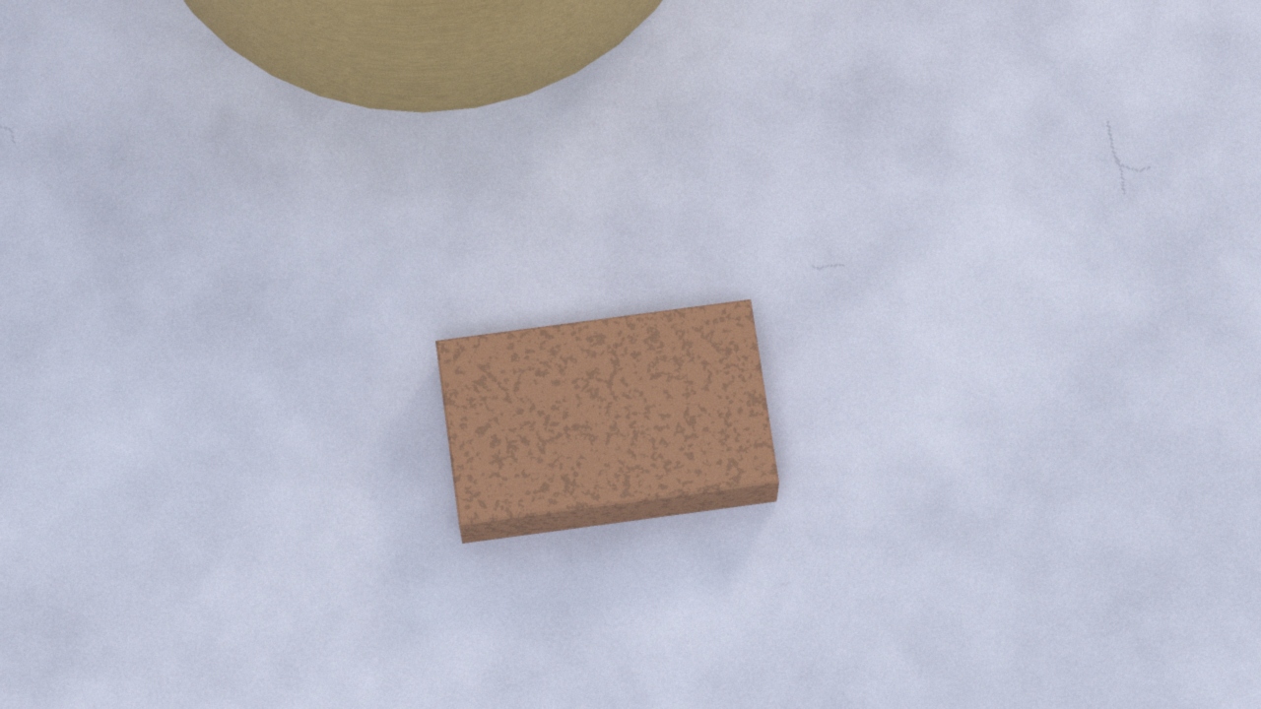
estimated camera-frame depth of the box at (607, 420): 116.1 centimetres
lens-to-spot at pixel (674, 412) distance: 116.2 centimetres
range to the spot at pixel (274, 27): 117.0 centimetres
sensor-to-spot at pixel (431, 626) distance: 116.7 centimetres
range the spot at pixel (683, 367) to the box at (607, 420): 2.9 centimetres
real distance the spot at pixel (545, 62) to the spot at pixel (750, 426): 13.5 centimetres
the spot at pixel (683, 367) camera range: 116.6 centimetres
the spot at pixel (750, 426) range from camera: 116.1 centimetres
